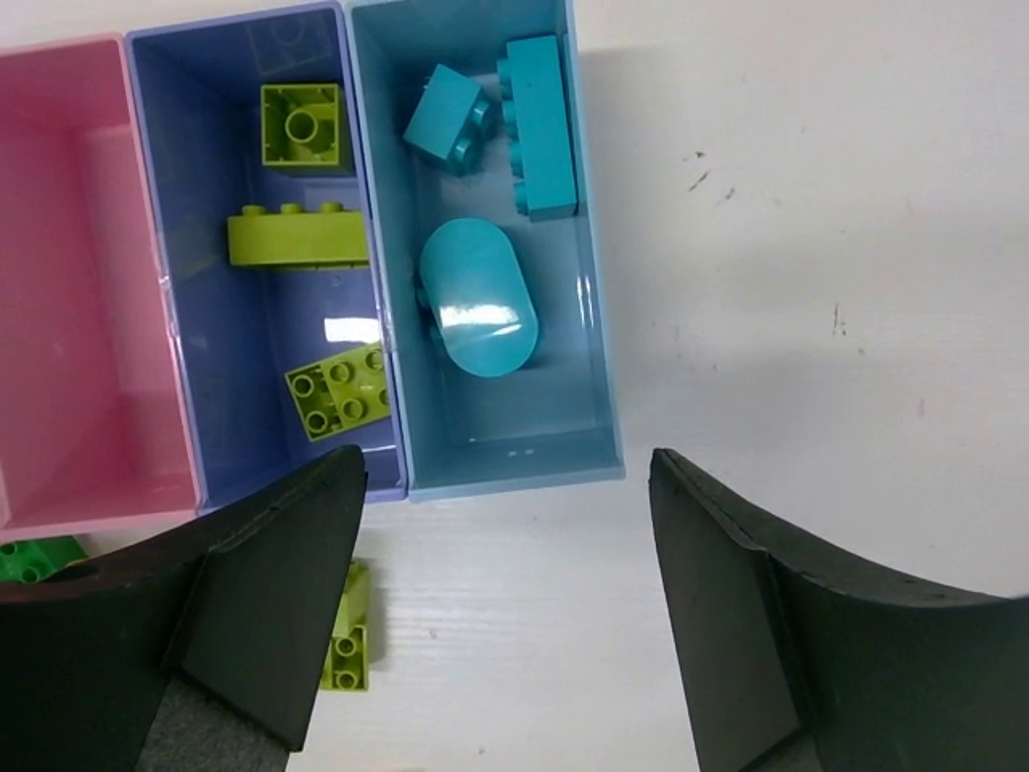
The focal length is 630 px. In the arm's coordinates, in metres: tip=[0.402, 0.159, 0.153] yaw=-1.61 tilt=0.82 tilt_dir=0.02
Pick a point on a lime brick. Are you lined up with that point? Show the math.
Lime brick: pixel (351, 626)
Where the gripper would land if it went straight down: (537, 410)
Offset right in the image ≈ -0.078 m
Offset up in the image ≈ -0.092 m
Image right, in the arm's axes = (cos(yaw), sin(yaw)) = (cos(-1.61), sin(-1.61)) = (-0.039, -0.999)
Image up, in the arm's axes = (-sin(yaw), cos(yaw)) = (0.999, -0.039)
Move = offset right · image right + offset up · image up = -0.078 · (-0.039, -0.999) + (-0.092) · (0.999, -0.039) = (-0.089, 0.082) m
New position = tip + move = (0.402, 0.159) + (-0.089, 0.082) = (0.313, 0.241) m
Length of the move = √((-0.089)² + 0.082²) = 0.121 m
Lined up (within 0.02 m)? 0.121 ≥ 0.02, so no
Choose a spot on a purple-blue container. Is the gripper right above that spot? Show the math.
Purple-blue container: pixel (168, 240)
Where the gripper would land if it went straight down: (537, 410)
Offset right in the image ≈ -0.123 m
Offset up in the image ≈ 0.064 m
Image right, in the arm's axes = (cos(yaw), sin(yaw)) = (cos(-1.61), sin(-1.61)) = (-0.039, -0.999)
Image up, in the arm's axes = (-sin(yaw), cos(yaw)) = (0.999, -0.039)
Move = offset right · image right + offset up · image up = -0.123 · (-0.039, -0.999) + 0.064 · (0.999, -0.039) = (0.069, 0.120) m
New position = tip + move = (0.402, 0.159) + (0.069, 0.120) = (0.471, 0.279) m
Length of the move = √(0.069² + 0.120²) = 0.138 m
Lined up (within 0.02 m)? 0.138 ≥ 0.02, so no
